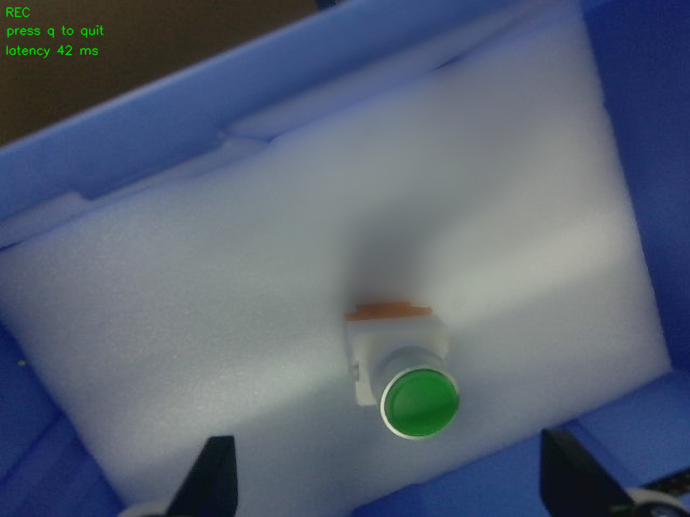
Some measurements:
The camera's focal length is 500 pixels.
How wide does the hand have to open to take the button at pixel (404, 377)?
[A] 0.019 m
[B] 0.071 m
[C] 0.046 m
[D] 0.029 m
D

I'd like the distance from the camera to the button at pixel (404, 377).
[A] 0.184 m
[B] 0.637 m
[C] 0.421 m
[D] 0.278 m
A

